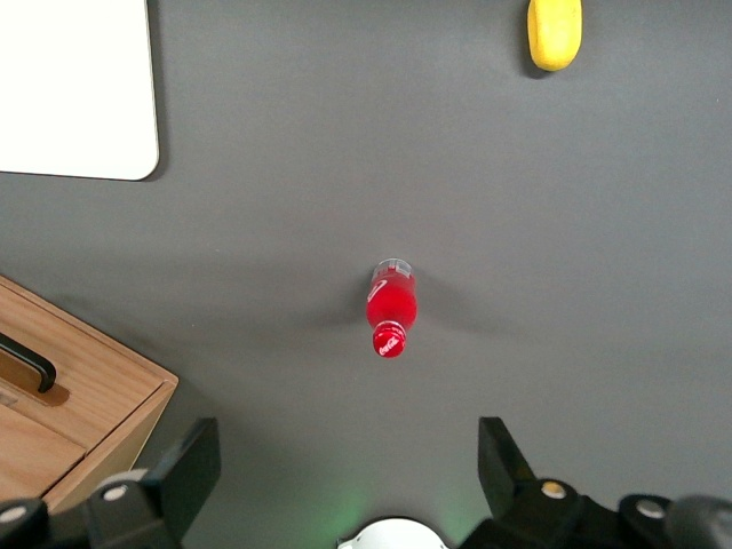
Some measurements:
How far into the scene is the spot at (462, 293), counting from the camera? 0.55 m.
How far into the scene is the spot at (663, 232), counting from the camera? 0.51 m.
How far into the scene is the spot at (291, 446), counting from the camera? 0.63 m.
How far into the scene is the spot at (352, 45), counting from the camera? 0.47 m.
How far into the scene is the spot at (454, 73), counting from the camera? 0.48 m.
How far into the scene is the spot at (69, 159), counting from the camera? 0.52 m.
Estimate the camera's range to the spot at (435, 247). 0.53 m, roughly.
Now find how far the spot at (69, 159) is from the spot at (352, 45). Approximately 0.36 m.
